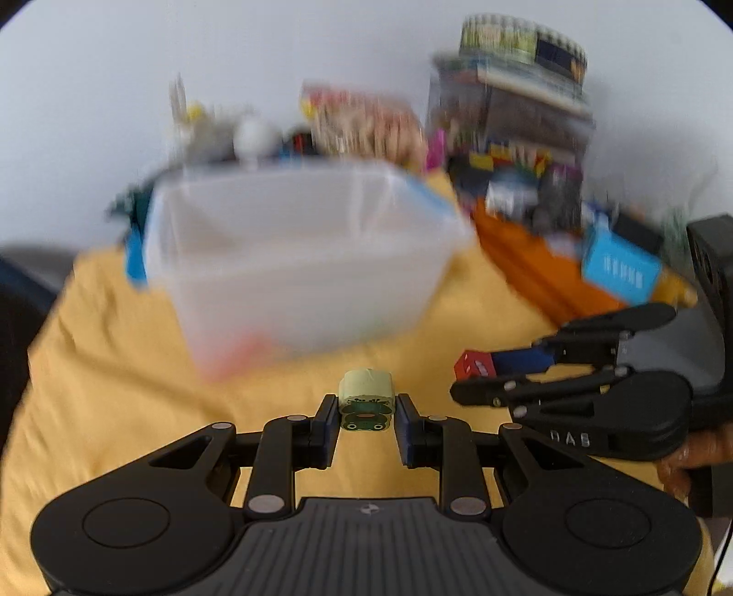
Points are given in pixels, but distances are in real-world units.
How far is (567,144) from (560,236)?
29.1 centimetres

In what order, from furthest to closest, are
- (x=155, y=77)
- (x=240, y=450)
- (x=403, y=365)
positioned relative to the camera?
(x=155, y=77), (x=403, y=365), (x=240, y=450)

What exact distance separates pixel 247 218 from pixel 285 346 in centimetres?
15.9

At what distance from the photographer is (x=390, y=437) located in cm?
26.3

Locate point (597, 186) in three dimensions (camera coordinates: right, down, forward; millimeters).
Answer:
(493, -295, 559)

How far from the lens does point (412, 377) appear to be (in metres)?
0.315

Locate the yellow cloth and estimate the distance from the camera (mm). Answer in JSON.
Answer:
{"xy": [115, 390], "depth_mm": 235}

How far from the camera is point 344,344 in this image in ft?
1.072

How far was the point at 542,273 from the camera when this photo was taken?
42.9 cm

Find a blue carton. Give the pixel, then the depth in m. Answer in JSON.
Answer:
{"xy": [623, 271], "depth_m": 0.313}

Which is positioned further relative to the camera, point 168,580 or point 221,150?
point 221,150

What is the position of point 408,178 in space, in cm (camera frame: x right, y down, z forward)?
(4.8, -16.3, 35.2)

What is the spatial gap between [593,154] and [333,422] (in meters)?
0.760

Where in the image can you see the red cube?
[472, 365]

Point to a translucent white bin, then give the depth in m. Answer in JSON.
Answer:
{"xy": [293, 266], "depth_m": 0.214}

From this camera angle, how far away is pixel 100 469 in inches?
7.31

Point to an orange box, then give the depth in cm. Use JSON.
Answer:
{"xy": [541, 266], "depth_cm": 43.0}

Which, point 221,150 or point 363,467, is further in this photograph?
point 221,150

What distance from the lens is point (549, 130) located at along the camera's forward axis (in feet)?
1.733

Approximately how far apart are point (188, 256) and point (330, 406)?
281mm

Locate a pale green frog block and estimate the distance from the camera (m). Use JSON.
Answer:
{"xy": [367, 404], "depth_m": 0.143}

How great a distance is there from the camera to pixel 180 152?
0.462m

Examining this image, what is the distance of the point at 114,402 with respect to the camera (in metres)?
0.229
